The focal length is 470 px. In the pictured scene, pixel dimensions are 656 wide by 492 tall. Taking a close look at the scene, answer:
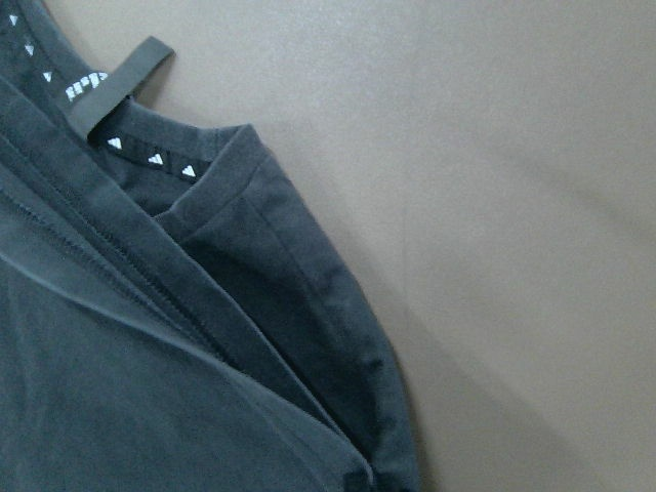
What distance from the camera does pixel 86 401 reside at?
206 millimetres

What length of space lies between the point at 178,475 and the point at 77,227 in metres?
0.12

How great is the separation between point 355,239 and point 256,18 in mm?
105

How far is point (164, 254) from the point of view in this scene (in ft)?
0.66

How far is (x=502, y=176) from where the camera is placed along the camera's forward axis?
0.17 metres

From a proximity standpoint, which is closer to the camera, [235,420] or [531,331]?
[531,331]

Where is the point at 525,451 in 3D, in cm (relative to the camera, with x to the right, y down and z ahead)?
(6.7, 7.1, 16.3)

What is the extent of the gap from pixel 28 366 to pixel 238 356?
0.10 meters

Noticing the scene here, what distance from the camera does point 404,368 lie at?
0.575ft

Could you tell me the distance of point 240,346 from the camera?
189mm

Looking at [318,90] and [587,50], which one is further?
[318,90]

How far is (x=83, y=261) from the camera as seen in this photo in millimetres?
203

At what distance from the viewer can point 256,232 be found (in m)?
0.19

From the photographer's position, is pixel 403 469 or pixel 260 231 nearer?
pixel 403 469

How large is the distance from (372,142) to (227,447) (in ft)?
0.43

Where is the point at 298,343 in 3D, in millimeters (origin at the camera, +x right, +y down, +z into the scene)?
(-12, 39, 184)

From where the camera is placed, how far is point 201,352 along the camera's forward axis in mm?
192

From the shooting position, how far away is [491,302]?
16.9 cm

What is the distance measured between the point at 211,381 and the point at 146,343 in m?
0.03

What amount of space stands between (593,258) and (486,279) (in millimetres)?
36

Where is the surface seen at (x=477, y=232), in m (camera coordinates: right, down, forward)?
(0.054, -0.004, 0.172)
